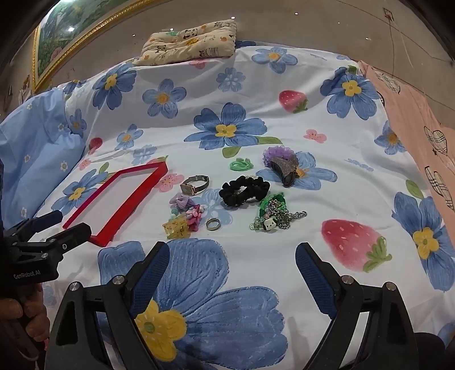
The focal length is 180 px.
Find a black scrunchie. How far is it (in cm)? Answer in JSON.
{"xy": [258, 188], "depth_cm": 31.0}
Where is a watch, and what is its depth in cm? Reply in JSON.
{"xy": [187, 188], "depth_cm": 35.8}
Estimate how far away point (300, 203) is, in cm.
29.1
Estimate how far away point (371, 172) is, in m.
0.346
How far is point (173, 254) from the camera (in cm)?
21.5
